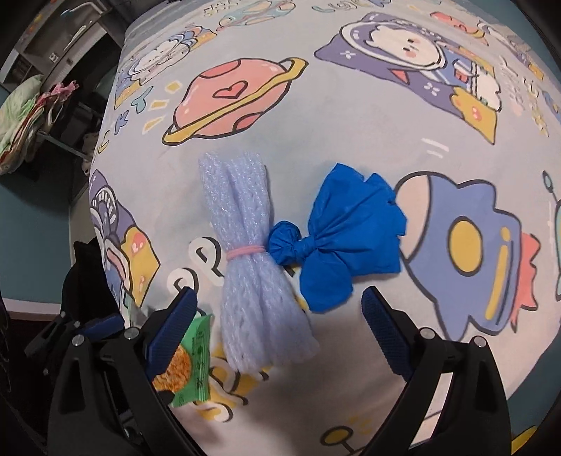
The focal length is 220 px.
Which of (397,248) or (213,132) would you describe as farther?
(213,132)

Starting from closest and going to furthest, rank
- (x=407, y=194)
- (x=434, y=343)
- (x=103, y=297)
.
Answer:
(x=434, y=343) → (x=407, y=194) → (x=103, y=297)

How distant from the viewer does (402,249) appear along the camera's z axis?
13.8 cm

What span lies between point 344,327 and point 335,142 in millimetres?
144

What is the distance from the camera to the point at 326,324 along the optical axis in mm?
135

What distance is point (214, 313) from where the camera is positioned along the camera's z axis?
151 mm

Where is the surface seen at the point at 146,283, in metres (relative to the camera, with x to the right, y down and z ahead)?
(-0.127, 0.053, 0.170)

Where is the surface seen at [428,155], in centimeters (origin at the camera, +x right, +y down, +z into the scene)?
(13.0, -6.3, 14.9)

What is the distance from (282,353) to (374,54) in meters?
0.33

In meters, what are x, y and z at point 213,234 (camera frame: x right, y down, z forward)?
(-0.054, 0.005, 0.168)

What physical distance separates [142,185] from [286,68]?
0.21 m

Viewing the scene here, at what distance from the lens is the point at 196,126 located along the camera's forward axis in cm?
20.6

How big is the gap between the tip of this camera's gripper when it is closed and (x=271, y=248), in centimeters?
2.6

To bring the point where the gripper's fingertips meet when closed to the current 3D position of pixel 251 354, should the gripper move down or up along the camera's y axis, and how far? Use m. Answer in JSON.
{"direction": "down", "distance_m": 0.037}

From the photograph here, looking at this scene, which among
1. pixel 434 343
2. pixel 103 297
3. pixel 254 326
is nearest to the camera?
pixel 434 343

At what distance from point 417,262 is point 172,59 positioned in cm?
49.3

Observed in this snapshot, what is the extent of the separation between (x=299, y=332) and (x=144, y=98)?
392mm

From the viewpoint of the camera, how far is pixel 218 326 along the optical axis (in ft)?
0.48

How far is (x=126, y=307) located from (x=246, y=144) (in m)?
0.21

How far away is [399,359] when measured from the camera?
6.5cm

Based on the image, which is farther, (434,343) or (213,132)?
(213,132)

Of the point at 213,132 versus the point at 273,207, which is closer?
the point at 273,207

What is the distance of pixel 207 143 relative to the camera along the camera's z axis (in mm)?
194

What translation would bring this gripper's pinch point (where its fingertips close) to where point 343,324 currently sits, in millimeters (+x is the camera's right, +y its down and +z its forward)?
(42, 29, 4)

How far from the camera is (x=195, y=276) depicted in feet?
0.53

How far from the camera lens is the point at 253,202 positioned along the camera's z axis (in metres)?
0.14

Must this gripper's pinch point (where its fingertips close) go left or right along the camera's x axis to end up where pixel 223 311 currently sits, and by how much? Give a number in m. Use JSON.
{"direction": "left", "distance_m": 0.037}
